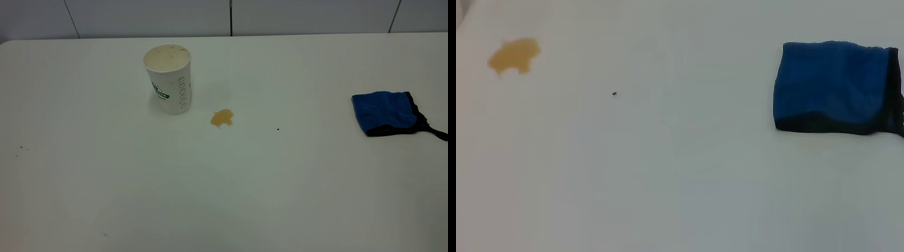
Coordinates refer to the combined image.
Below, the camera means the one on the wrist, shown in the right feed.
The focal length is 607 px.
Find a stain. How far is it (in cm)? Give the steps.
Pixel: (514, 56)
Edge pixels: (488, 58), (537, 54)
Size in the image = sqrt((537 - 488)^2 + (58 - 54)^2) = 49 px
Physical size ≈ 4.8 cm
Distance from the camera = focal length * physical size / size in the image = 607 * 4.8 / 49 = 59.5 cm
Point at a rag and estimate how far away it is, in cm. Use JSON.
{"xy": [841, 90], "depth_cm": 58.6}
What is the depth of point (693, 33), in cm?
64.3
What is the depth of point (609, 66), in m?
0.62
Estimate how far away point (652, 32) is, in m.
0.64
